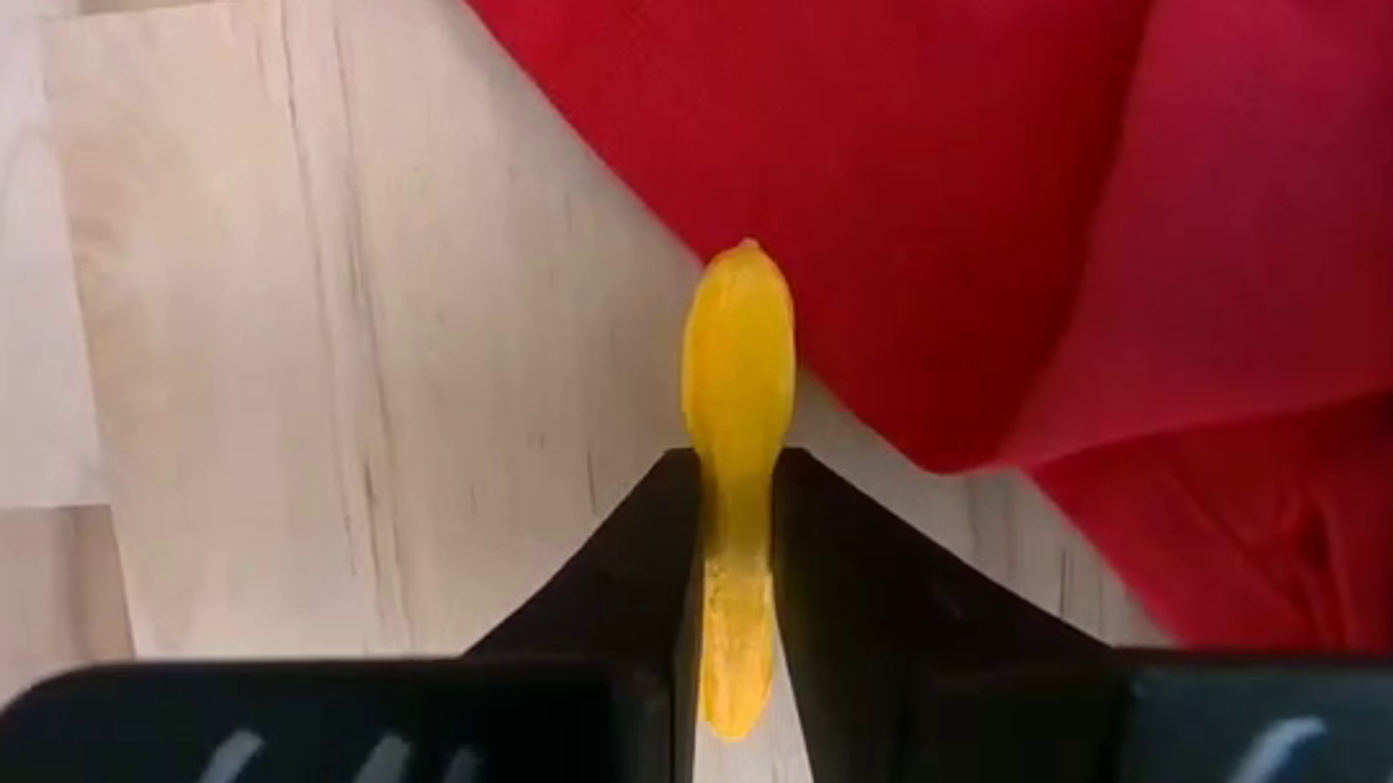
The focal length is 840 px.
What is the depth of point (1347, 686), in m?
0.035
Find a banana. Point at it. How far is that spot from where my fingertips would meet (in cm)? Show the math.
Where the fingertips would meet: pixel (747, 484), depth ~ 10.9 cm
Banana: pixel (732, 415), depth ~ 10.2 cm
Forward = object depth - fingertip depth = 10.2 - 10.9 = -0.7 cm
Right of the fingertips ~ -0.2 cm
Down from the fingertips ~ -1.0 cm
Straight-line distance = sqrt(forward**2 + right**2 + down**2) = sqrt((-0.7)**2 + (-0.2)**2 + (-1.0)**2) = 1.2 cm
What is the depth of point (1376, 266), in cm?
9.6
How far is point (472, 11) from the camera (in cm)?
10.8
